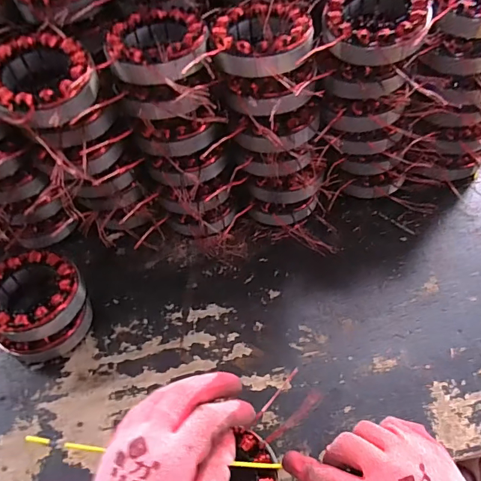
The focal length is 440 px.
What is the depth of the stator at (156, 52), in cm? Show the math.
Endpoints: (105, 47), (206, 47)
Physical span ≈ 8.8 cm
Span in the image = 206 − 105 = 101 px
Depth = focal length × physical span / span in the image = 440 × 8.8 / 101 = 38.3 cm
